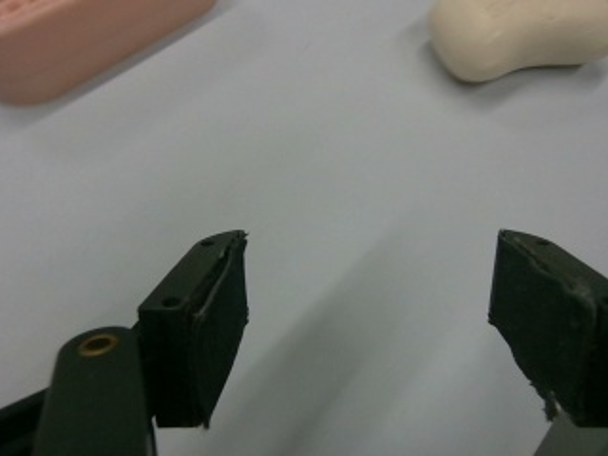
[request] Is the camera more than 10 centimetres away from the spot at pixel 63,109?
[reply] yes
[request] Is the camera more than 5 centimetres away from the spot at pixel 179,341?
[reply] yes
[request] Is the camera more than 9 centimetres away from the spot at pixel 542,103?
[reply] yes
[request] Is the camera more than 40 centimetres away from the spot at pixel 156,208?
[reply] no
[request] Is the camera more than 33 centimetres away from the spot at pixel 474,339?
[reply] no
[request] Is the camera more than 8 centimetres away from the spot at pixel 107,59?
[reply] yes
